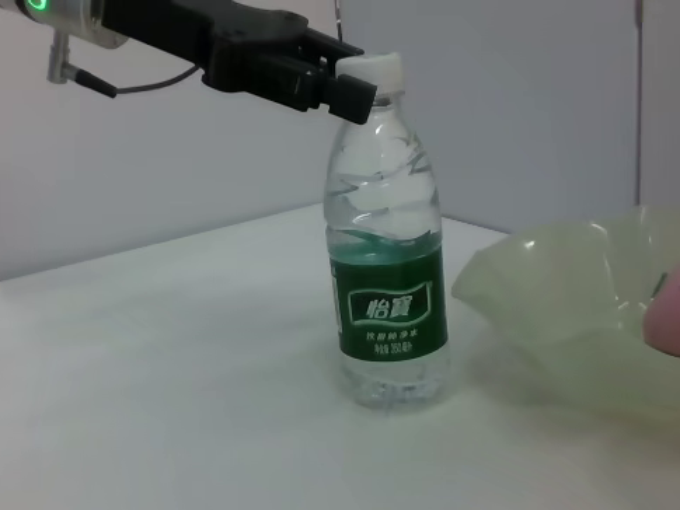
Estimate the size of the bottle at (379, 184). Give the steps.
Actual size ≈ 17.4 cm
Opposite edges: (367, 56), (400, 402)
Apparent size = √((400 - 367)² + (402 - 56)²) = 348 px
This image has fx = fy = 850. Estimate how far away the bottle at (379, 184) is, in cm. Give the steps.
Distance from the camera = focal length · actual size / apparent size = 850 · 17.4 / 348 = 42.5 cm
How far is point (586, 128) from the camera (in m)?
0.620
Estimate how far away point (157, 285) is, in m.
0.740
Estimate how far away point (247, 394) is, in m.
0.507
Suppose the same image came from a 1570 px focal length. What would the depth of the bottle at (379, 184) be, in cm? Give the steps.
Distance from the camera = focal length · actual size / apparent size = 1570 · 17.4 / 348 = 78.5 cm
